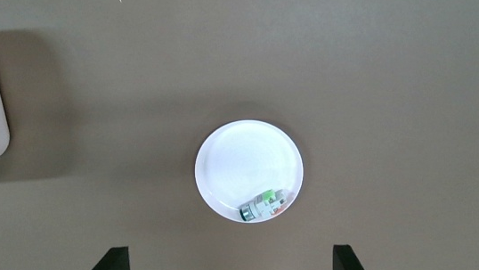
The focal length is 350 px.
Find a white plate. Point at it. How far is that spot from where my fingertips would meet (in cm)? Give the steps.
Where the fingertips would meet: pixel (231, 252), depth ≈ 16.4 cm
White plate: pixel (248, 157), depth ≈ 59.4 cm
Forward = object depth − fingertip depth = 59.4 − 16.4 = 43.0 cm
Right of the fingertips ≈ 0.2 cm
Down from the fingertips ≈ -0.8 cm
Straight-line distance = √(forward² + right² + down²) = √(43.0² + 0.2² + (-0.8)²) = 43.0 cm
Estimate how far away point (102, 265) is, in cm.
12.9
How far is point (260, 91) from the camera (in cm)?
57.4
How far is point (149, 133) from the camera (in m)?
0.59
